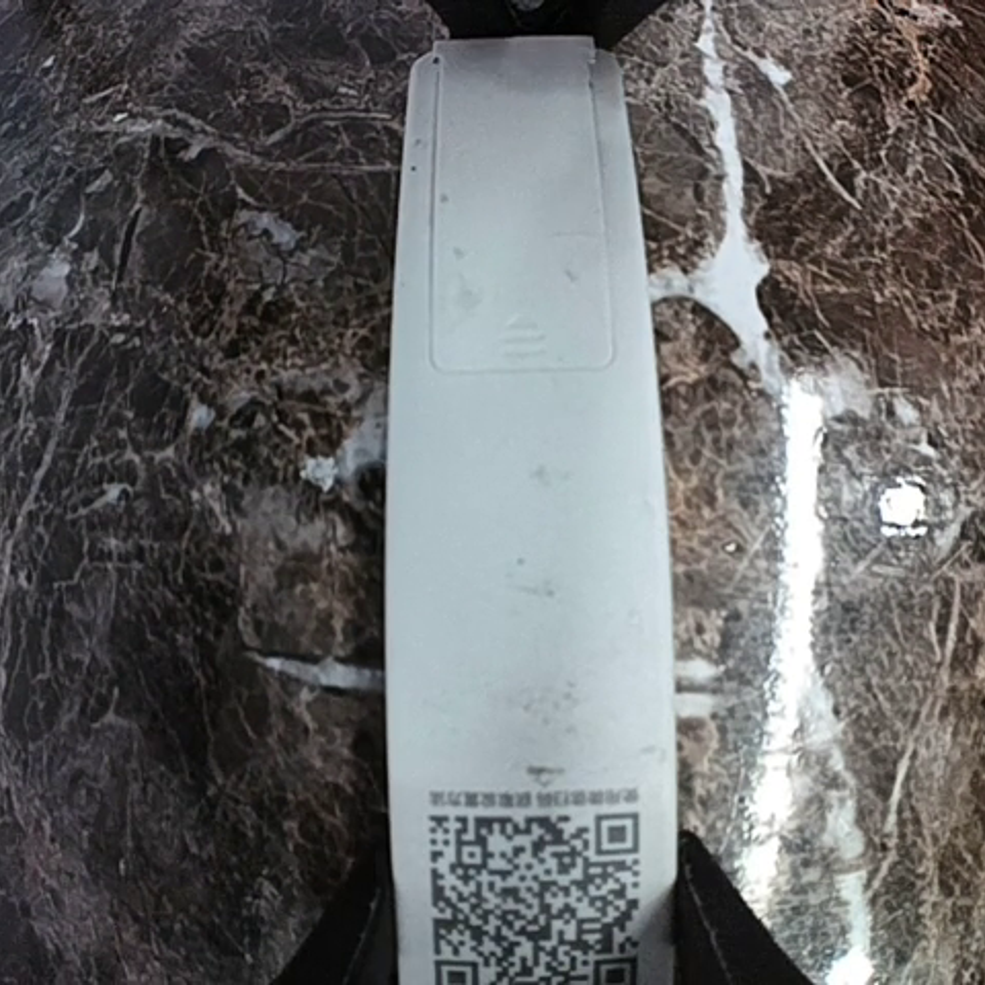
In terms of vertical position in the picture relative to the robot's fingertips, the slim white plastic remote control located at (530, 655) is further up.
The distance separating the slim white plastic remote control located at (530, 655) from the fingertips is 0.037 m.
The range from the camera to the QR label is 0.075 m.
